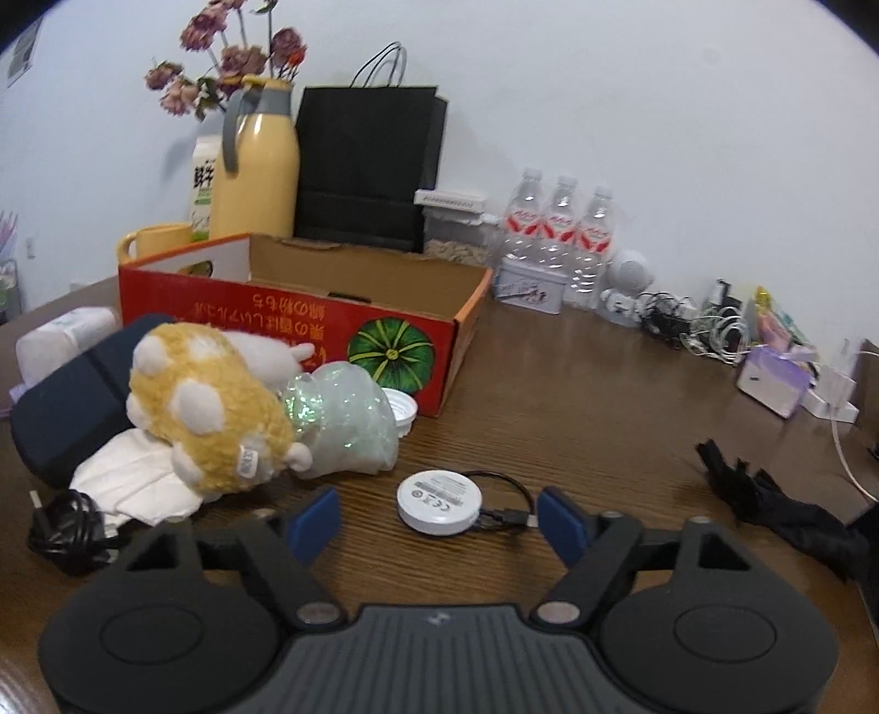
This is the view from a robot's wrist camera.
1. Which border of the frame, left or right, lies furthest from the yellow-and-white plush toy?
1) right 2) left
1
2. If the white round puck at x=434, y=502 were nudged slightly to the left from the camera's view, would the white round puck and the yellow-and-white plush toy end up closer together or further apart?
1) closer together 2) further apart
1
